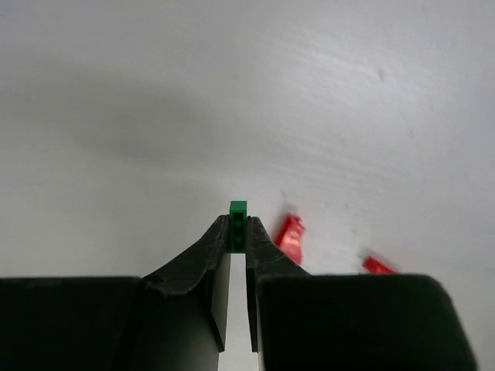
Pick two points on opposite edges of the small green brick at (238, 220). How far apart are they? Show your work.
True size ≈ 2.4 cm
Endpoints: (238, 201), (238, 253)
Apparent size = 253 − 201 = 52 px
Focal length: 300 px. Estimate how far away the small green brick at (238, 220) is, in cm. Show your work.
Depth = focal length × true size / apparent size = 300 × 2.4 / 52 = 13.8 cm
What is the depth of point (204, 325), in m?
0.063
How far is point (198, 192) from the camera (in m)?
0.199
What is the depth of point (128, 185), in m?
0.196
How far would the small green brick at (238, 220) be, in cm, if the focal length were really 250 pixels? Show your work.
Depth = focal length × true size / apparent size = 250 × 2.4 / 52 = 11.5 cm
